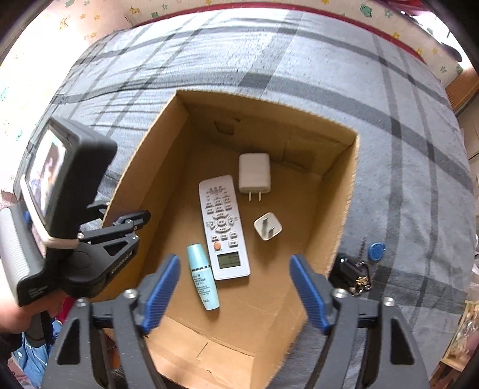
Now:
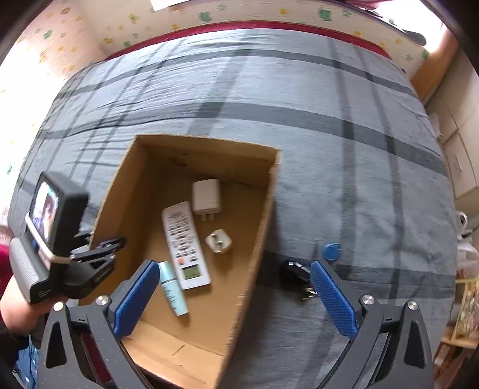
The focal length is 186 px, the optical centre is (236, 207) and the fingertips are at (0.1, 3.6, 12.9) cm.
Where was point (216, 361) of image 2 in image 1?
[245, 363]
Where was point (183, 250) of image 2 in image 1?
[221, 234]
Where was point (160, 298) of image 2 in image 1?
[187, 289]
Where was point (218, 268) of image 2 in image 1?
[259, 258]
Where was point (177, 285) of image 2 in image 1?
[211, 274]
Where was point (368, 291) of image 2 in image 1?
[401, 296]
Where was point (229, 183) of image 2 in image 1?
[280, 162]
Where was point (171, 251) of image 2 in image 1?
[207, 233]
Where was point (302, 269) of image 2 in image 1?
[349, 267]
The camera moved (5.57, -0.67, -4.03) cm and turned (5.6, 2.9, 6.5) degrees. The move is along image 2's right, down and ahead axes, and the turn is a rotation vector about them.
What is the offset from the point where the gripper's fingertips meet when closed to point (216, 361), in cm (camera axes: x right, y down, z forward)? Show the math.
Same point in image 1: (245, 363)
Lens distortion: too large to triangulate
Depth ≈ 20.3 cm
Right of the camera ≈ -2.9 cm
Down from the camera ≈ 22.9 cm
Offset = (right, down, depth) − fingertips = (-2.9, 22.9, 20.3) − (0.1, 3.6, 12.9) = (-3.0, 19.3, 7.4) cm
Is that point where the fingertips would close? no
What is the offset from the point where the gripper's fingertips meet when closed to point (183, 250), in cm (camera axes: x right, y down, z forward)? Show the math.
Same point in image 1: (221, 234)
Lens distortion: too large to triangulate
Depth ≈ 26.7 cm
Right of the camera ≈ -8.0 cm
Down from the camera ≈ 6.6 cm
Offset = (right, down, depth) − fingertips = (-8.0, 6.6, 26.7) − (0.1, 3.6, 12.9) = (-8.1, 3.0, 13.8) cm
Is that point where the fingertips would close? no
